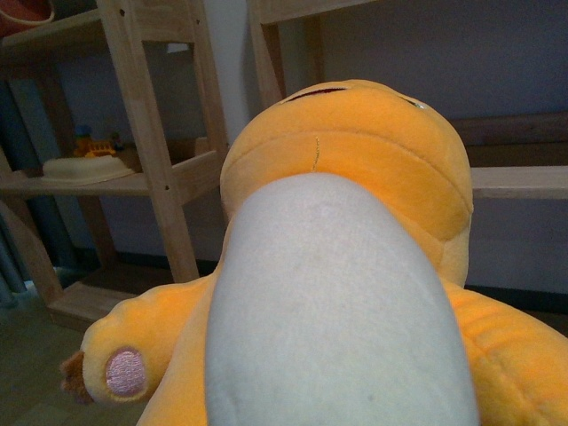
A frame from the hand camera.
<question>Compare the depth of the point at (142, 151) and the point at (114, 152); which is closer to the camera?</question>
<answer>Looks like the point at (142, 151).</answer>
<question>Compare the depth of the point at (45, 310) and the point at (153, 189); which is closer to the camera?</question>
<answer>Looks like the point at (153, 189).</answer>
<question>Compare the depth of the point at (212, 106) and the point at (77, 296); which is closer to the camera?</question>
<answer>Looks like the point at (212, 106).</answer>
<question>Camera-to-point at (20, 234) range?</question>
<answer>The point at (20, 234) sits about 103.5 cm away.</answer>
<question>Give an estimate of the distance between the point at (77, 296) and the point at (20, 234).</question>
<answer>24.8 cm or so.</answer>
